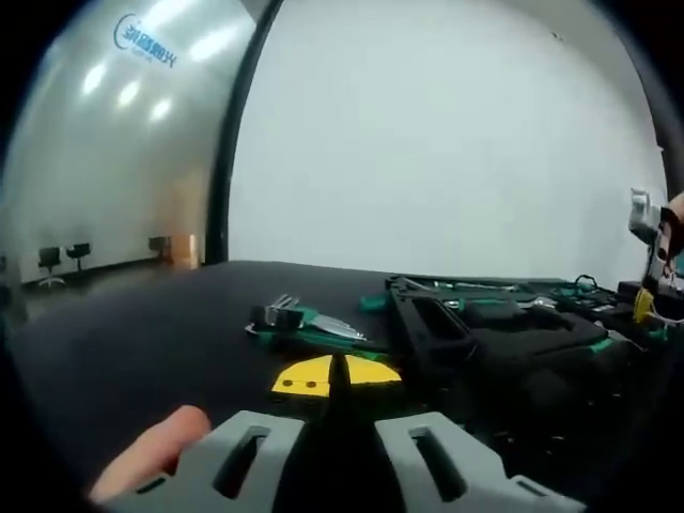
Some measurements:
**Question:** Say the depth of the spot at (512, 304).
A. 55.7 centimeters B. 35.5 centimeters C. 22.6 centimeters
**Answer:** C.

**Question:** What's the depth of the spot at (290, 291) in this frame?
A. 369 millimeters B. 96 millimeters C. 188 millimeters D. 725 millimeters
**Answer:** A.

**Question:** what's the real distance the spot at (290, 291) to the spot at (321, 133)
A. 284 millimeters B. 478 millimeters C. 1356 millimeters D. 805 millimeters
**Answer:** B.

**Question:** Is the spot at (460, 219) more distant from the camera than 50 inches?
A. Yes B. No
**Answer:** B.

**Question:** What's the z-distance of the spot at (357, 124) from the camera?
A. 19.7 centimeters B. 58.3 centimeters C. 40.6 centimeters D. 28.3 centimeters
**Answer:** B.

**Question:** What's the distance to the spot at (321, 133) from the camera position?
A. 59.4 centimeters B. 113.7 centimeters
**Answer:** A.

